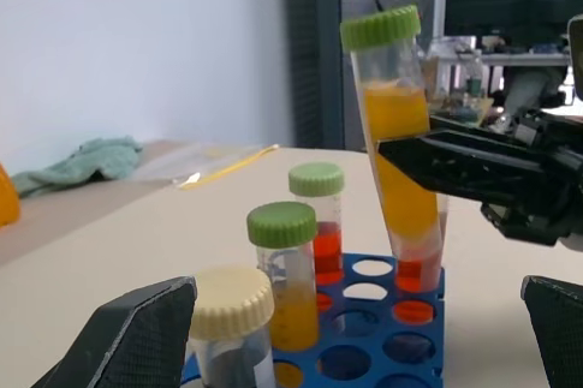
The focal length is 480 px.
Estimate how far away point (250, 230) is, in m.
0.22
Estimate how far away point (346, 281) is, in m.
0.31
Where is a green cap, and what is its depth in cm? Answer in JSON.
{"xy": [281, 225], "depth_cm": 21.5}
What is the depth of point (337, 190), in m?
0.28
